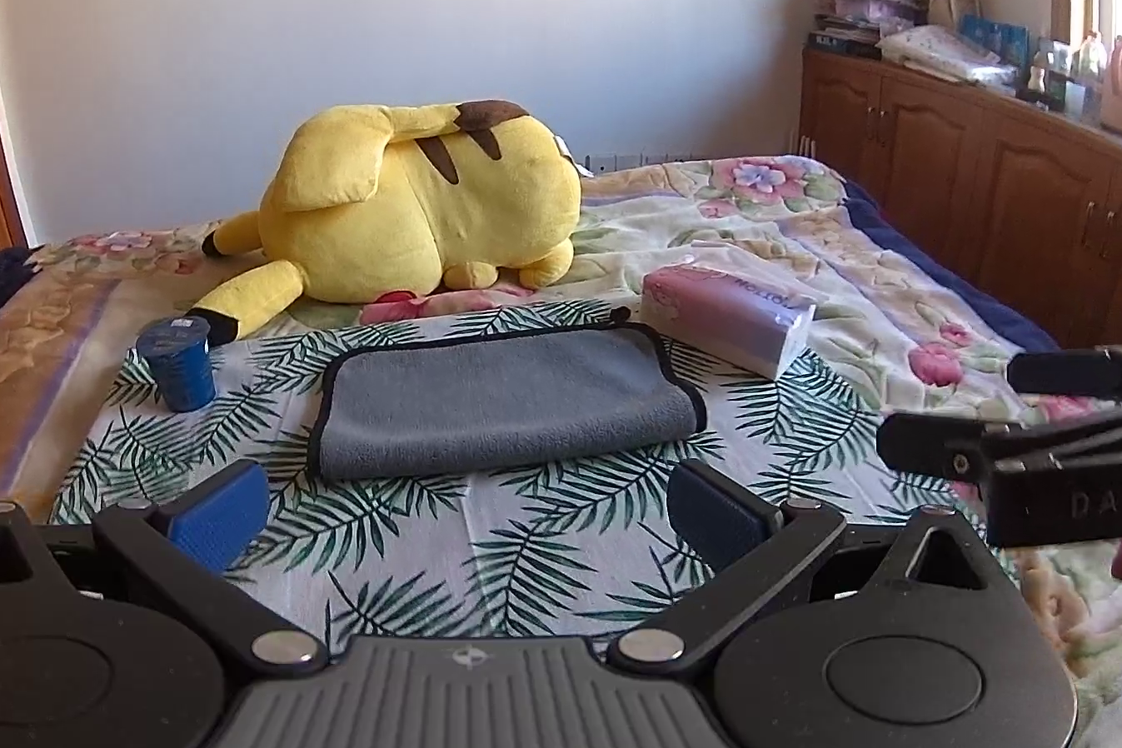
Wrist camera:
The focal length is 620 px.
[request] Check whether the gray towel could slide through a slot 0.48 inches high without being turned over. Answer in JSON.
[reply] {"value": false}
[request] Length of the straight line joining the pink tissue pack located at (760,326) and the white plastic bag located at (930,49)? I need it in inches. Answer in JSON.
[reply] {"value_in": 51.9}
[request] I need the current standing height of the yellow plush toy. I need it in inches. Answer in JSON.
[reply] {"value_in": 6.9}
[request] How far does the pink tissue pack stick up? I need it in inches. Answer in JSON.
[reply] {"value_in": 2.6}
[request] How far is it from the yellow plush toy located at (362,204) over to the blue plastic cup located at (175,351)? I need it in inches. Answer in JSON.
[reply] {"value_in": 10.5}
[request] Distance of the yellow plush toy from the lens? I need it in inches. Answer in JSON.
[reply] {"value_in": 25.3}
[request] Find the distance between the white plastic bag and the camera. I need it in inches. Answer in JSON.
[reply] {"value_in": 44.7}
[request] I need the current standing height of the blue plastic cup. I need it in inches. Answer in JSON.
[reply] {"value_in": 2.4}
